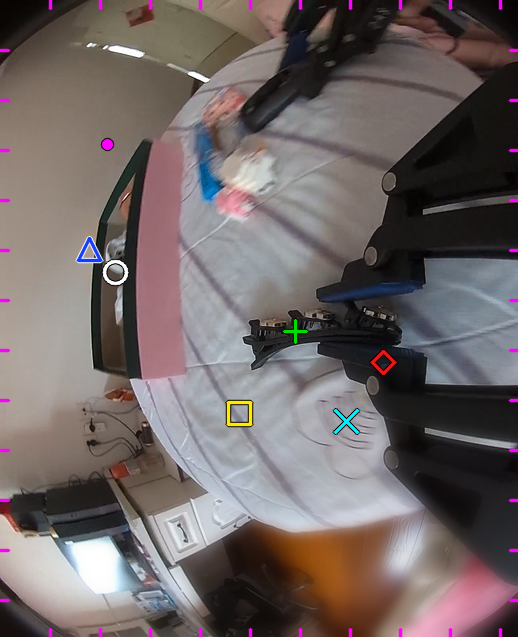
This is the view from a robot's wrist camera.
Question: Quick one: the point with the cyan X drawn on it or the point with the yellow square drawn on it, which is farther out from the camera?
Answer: the point with the yellow square drawn on it

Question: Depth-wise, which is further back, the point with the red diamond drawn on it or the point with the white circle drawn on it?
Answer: the point with the white circle drawn on it

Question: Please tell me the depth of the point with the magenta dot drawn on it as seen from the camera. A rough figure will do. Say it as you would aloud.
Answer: forty-five inches

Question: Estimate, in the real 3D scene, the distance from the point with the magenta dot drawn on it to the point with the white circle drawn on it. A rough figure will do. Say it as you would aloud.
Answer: sixty-five inches

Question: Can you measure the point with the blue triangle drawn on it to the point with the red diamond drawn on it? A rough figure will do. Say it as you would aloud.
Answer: fifty-eight inches

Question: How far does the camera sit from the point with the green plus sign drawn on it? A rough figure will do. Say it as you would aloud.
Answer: five inches

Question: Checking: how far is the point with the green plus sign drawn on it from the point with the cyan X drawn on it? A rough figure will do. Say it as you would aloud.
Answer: two inches

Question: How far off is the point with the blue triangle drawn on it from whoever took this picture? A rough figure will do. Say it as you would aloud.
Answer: forty-two inches

